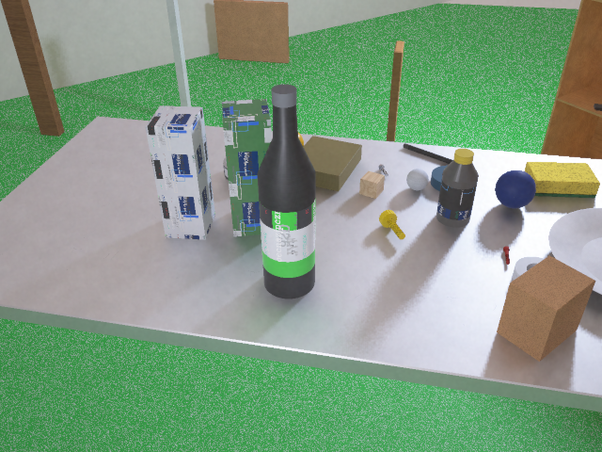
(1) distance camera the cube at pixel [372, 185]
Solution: 102.2 cm
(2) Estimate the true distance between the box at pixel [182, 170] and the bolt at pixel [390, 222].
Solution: 34.4 cm
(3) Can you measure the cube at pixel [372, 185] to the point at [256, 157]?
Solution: 25.1 cm
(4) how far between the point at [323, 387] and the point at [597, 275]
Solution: 100.4 cm
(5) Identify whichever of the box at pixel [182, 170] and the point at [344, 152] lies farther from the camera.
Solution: the point at [344, 152]
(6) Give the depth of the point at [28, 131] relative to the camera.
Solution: 307.6 cm
